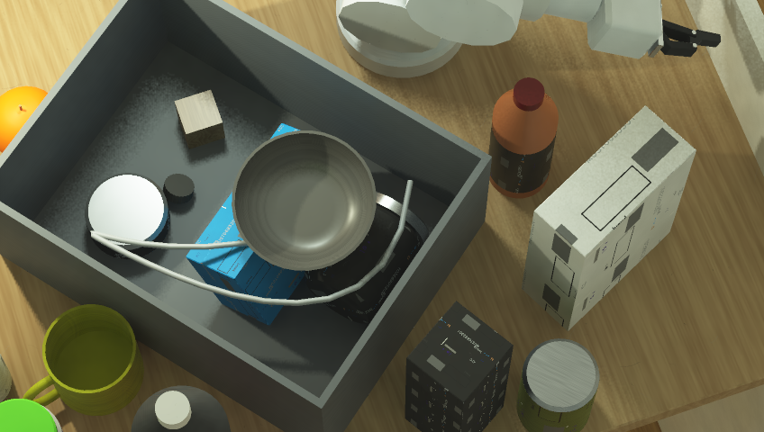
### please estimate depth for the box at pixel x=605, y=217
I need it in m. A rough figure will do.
2.1 m

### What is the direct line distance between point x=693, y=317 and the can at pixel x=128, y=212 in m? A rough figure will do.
0.6 m

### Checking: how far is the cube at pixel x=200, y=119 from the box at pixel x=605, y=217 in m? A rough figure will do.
0.5 m

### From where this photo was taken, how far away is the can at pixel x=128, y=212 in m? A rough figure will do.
2.3 m

